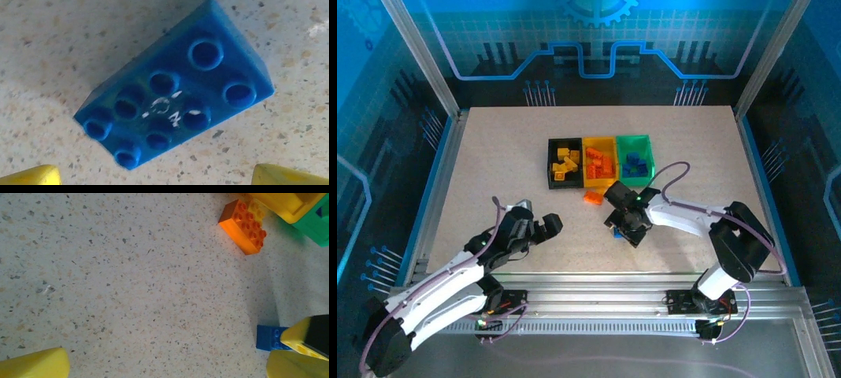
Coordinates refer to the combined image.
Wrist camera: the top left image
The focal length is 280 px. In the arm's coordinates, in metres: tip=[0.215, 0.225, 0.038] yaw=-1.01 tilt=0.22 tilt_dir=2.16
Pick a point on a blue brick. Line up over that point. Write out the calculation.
Blue brick: at (176, 102)
Spot straight below the gripper: (162, 158)
Gap right in the image: about 0.004 m
Gap up in the image: about 0.026 m
Image right, in the arm's axes = (cos(yaw), sin(yaw)) = (cos(-1.01), sin(-1.01)) = (0.532, -0.847)
Image up, in the arm's axes = (-sin(yaw), cos(yaw)) = (0.847, 0.532)
Move = gap right * image right + gap up * image up = 0.004 * (0.532, -0.847) + 0.026 * (0.847, 0.532) = (0.024, 0.010) m
Target = tip + move = (0.215, 0.225) + (0.024, 0.010) = (0.239, 0.235) m
Length of the move = sqrt(0.024^2 + 0.010^2) = 0.026 m
Lined up to begin with (within 0.02 m)? 0.026 >= 0.02, so no
